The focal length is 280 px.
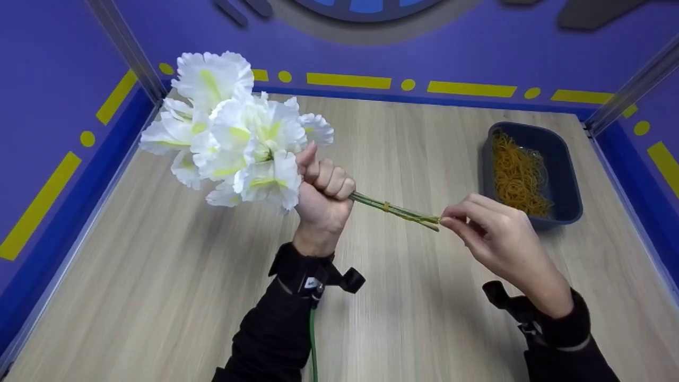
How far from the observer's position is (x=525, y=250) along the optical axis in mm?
314

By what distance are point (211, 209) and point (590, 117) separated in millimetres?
985

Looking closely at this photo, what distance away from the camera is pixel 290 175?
31.1cm

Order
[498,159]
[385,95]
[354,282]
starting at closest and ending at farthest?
1. [354,282]
2. [498,159]
3. [385,95]

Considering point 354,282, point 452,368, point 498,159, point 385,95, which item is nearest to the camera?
point 354,282

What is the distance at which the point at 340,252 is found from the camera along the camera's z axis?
0.547 metres

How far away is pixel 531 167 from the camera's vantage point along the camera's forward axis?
0.641 metres

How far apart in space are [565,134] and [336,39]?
0.619 meters

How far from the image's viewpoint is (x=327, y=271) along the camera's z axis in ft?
1.188

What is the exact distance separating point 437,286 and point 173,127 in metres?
0.492

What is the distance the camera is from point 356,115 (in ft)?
2.432

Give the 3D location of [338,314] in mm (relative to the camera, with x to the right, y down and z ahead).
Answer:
(5, 225, 488)

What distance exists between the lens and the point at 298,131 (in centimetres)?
33.2

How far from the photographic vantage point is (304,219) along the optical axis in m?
0.349

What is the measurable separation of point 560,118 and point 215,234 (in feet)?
2.921

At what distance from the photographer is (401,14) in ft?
1.911

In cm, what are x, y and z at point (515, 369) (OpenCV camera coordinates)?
(28.6, 29.2, 44.7)

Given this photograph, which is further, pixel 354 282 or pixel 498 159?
pixel 498 159

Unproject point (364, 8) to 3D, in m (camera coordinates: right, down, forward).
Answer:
(0.060, -0.365, 0.578)

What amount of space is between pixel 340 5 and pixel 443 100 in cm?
35.8

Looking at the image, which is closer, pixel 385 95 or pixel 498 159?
pixel 498 159

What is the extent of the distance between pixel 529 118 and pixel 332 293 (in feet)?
2.236
